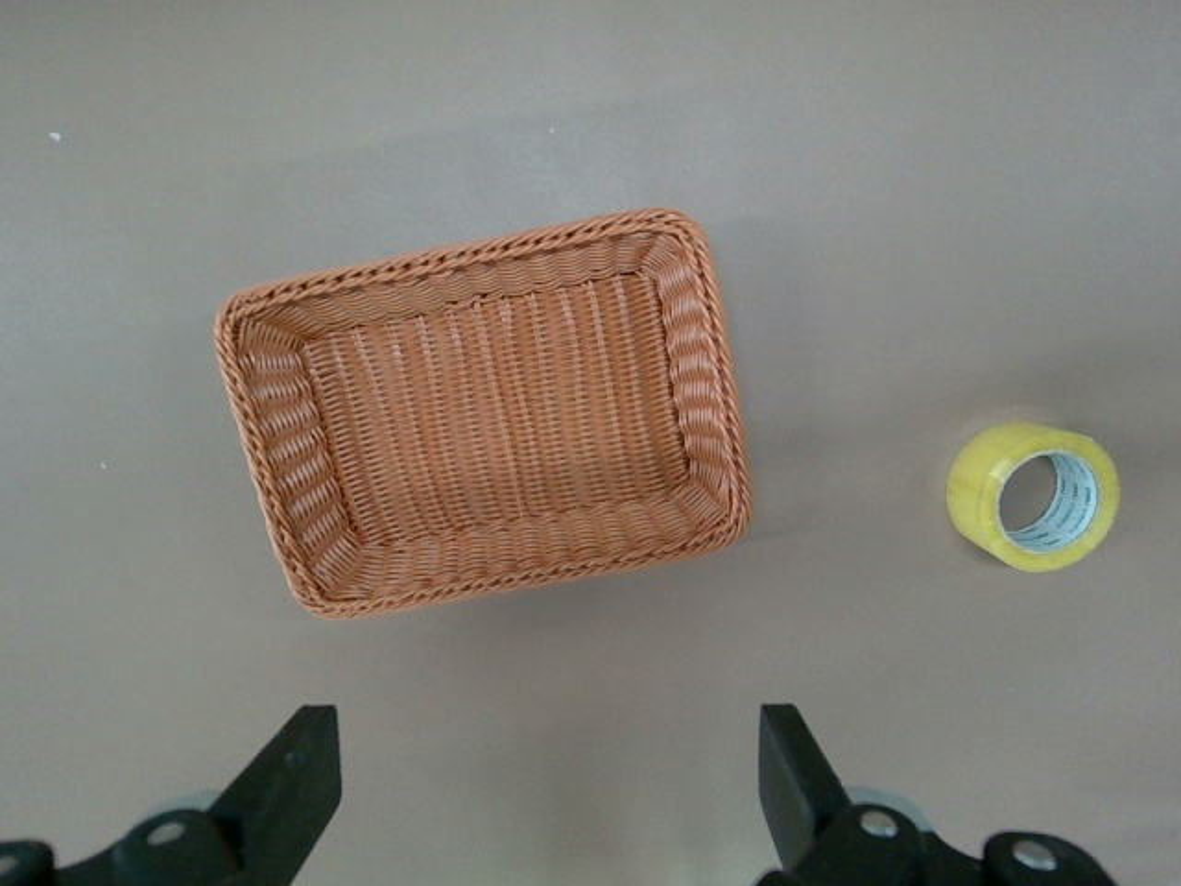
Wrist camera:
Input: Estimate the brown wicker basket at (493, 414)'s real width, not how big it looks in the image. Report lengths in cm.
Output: About 23.8 centimeters, judging by the image.
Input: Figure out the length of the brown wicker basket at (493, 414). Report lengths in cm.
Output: It's 34.1 centimeters long.
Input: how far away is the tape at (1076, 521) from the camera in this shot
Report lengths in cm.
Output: Its depth is about 54.9 centimeters.
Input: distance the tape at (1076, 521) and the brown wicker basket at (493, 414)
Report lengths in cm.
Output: Around 45.8 centimeters, point to point.
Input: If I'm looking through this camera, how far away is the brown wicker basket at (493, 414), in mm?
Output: About 549 millimeters from the camera.
